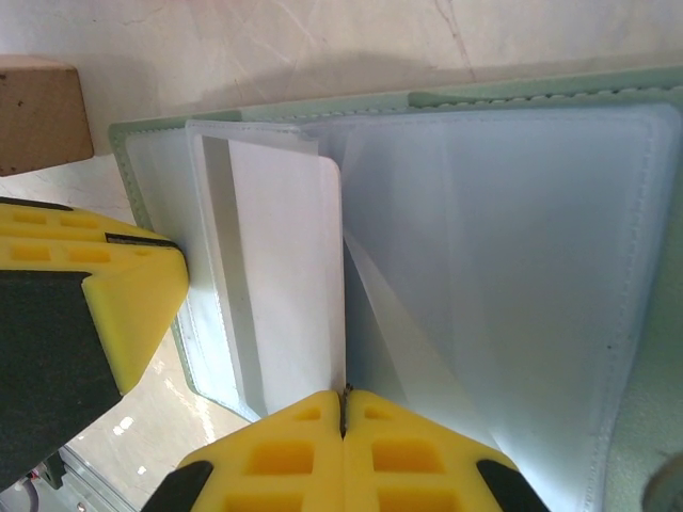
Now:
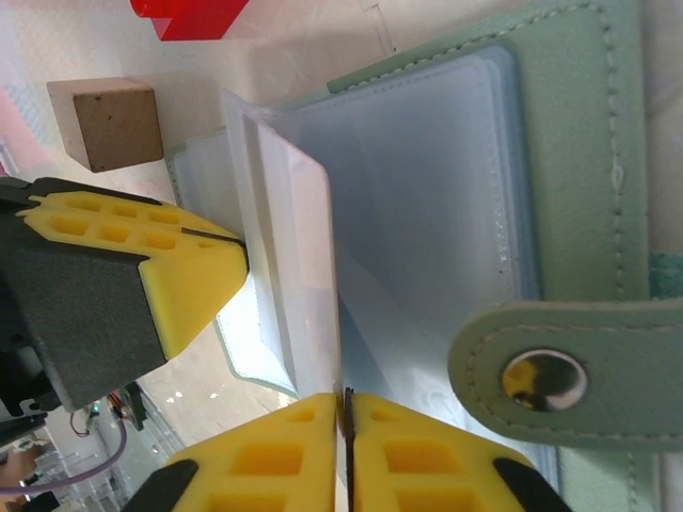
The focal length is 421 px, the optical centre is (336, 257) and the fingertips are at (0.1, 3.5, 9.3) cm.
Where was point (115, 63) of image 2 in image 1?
[16, 37]
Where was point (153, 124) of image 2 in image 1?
[78, 112]
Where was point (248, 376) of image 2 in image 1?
[210, 397]
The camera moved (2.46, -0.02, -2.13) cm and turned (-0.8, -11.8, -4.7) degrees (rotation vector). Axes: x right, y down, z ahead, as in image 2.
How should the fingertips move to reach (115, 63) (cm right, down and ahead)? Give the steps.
Same point in image 1: (16, 37)
Lens distortion: small
With the camera's turn undone = (16, 37) rotated by (0.8, 11.8, 4.7) degrees = (150, 36)
Disparity in x = 150 − 115 = 35 px
Pixels from centre = 150 − 336 = -186 px
Depth = (focal length × move right − pixels from centre × move ahead) / disparity = (421 × 2.46 − (-186) × (-2.13)) / 35 = (1035.66 − 396.18) / 35 = 639.48 / 35 = 18.3 cm
Right of the camera ≈ -9.7 cm
Down from the camera ≈ -8.6 cm
From the fingertips = (right, down, depth) − fingertips = (-9.7, -8.6, 18.3) − (0.1, 3.5, 9.3) = (-9.8, -12.1, 9.0) cm
Is that point where the fingertips would close? no
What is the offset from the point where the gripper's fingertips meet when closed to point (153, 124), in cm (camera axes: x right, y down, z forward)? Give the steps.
Same point in image 1: (78, 112)
Lens distortion: small
With the camera's turn undone = (78, 112) rotated by (0.8, 11.8, 4.7) degrees = (196, 104)
Disparity in x = 196 − 153 = 43 px
Pixels from centre = 196 − 336 = -140 px
Depth = (focal length × move right − pixels from centre × move ahead) / disparity = (421 × 2.46 − (-140) × (-2.13)) / 43 = (1035.66 − 298.2) / 43 = 737.46 / 43 = 17.2 cm
Right of the camera = (x − centre x) × depth / focal length = (153 − 336) × 17.2 / 421 = -7.5 cm
Down from the camera = (y − centre y) × depth / focal length = (124 − 257) × 17.2 / 421 = -5.4 cm
From the fingertips = (right, down, depth) − fingertips = (-7.5, -5.4, 17.2) − (0.1, 3.5, 9.3) = (-7.6, -8.9, 7.9) cm
Is that point where the fingertips would close? no
